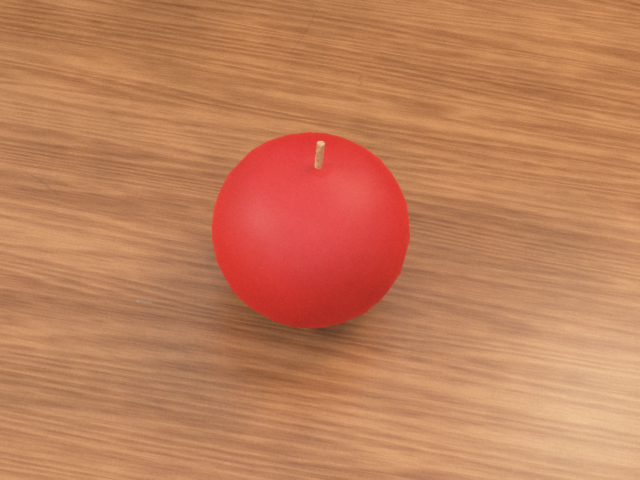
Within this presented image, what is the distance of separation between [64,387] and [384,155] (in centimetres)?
16.9

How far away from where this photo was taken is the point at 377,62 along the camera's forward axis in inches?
15.56

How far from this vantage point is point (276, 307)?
10.24 inches

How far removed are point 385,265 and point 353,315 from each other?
2.3 cm

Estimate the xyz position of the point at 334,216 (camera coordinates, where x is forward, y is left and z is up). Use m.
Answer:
(0.248, -0.005, 0.007)

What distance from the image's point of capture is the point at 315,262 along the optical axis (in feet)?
0.812

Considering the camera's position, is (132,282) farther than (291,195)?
Yes

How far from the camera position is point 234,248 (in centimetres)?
25.6

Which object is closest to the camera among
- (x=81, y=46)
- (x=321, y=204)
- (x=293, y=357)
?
(x=321, y=204)

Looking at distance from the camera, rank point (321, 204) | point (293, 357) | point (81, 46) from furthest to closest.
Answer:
point (81, 46)
point (293, 357)
point (321, 204)

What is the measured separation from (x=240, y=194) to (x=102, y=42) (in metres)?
0.174

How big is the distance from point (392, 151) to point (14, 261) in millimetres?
166

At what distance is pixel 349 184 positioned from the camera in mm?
253

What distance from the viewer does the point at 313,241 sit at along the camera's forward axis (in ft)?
0.808

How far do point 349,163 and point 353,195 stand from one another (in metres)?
0.013

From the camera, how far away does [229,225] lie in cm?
25.8

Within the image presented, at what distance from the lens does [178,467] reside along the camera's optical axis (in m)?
0.255

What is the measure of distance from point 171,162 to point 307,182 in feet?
0.355

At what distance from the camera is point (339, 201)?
0.818ft

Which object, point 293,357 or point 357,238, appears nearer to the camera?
point 357,238

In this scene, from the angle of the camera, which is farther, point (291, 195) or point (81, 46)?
point (81, 46)

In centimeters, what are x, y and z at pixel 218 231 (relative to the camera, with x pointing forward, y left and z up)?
(26.4, 3.4, 0.3)

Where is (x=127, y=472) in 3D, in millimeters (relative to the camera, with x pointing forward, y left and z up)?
(252, 62, -74)
